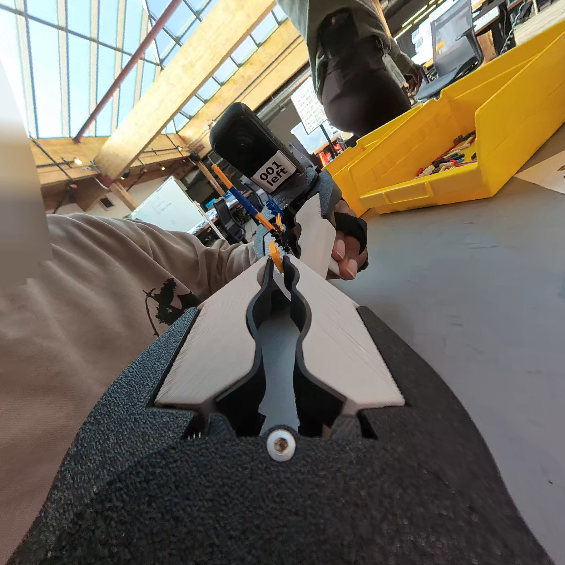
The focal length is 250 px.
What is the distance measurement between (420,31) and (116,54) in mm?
5530

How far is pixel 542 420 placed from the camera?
12.9 centimetres

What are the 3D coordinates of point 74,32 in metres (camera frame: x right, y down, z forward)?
(-3.560, -4.271, 4.321)

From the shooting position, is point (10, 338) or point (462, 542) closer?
point (462, 542)

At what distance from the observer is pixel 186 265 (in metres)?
0.429

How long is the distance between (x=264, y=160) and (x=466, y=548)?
257mm

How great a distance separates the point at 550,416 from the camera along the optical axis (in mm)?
129

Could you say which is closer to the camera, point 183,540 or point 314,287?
point 183,540

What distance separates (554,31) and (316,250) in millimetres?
523

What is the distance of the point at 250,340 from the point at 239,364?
10mm

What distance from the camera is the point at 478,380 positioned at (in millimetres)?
161

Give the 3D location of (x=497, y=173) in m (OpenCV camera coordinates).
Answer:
(0.248, -0.125, 0.293)

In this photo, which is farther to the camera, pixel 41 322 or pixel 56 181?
pixel 56 181

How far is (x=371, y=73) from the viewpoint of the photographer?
2.165ft

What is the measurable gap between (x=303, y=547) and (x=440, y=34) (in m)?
4.455

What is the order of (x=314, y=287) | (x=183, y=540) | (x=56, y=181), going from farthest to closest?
1. (x=56, y=181)
2. (x=314, y=287)
3. (x=183, y=540)

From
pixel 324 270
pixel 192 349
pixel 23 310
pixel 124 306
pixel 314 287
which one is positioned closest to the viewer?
pixel 192 349

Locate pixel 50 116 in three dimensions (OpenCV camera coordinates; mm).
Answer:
(-4400, -3133, 4767)

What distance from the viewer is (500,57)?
413 millimetres

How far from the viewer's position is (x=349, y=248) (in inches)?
8.61

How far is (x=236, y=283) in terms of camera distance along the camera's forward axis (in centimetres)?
10.9

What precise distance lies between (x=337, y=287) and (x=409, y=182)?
0.181 m

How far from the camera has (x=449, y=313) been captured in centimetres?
21.3
